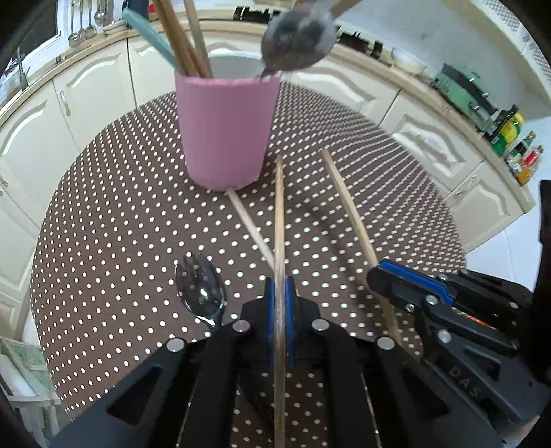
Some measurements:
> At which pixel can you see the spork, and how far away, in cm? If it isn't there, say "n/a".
(x=200, y=293), 13.5 centimetres
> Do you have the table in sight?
yes
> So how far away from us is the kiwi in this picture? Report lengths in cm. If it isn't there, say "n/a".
n/a
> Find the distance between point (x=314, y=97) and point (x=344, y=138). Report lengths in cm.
12.9
